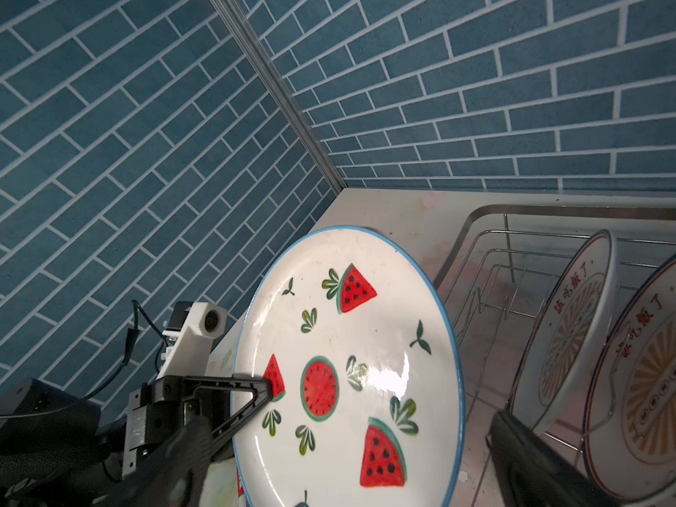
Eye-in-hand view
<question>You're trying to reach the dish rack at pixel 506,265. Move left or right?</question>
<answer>right</answer>
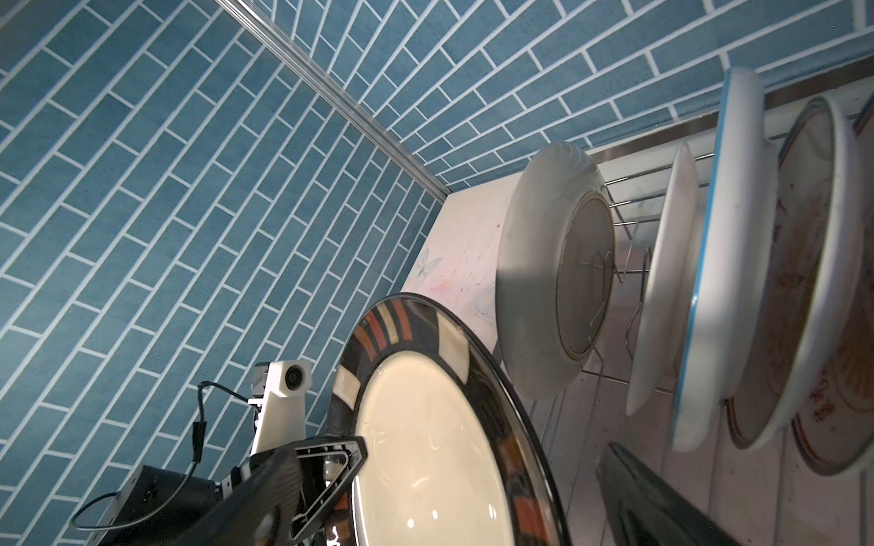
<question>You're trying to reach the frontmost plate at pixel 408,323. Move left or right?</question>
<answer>left</answer>
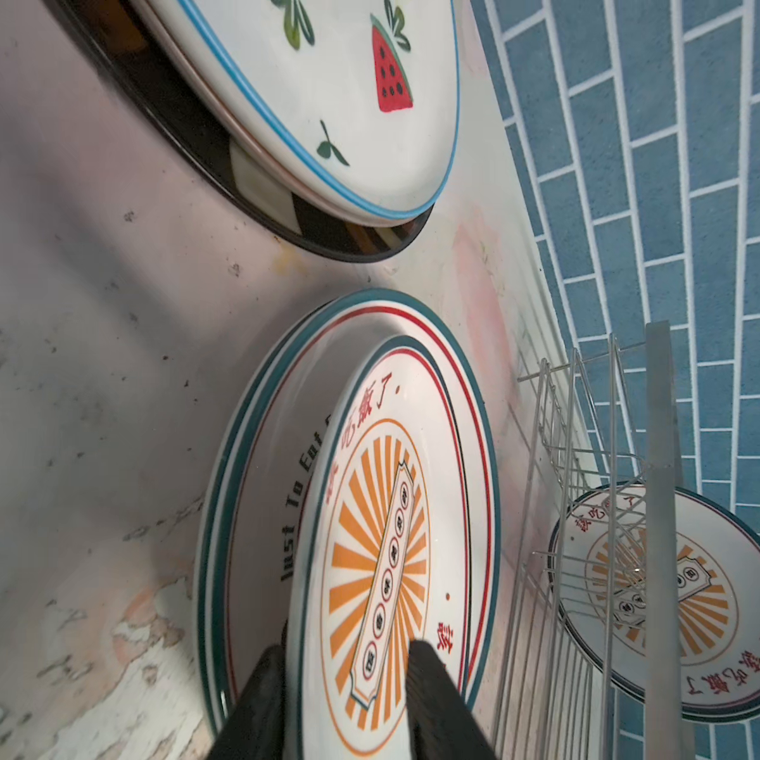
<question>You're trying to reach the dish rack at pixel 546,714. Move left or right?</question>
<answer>right</answer>
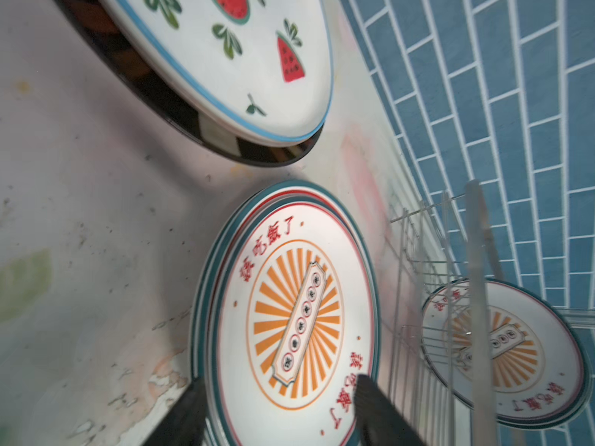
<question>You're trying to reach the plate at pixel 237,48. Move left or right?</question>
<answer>left</answer>
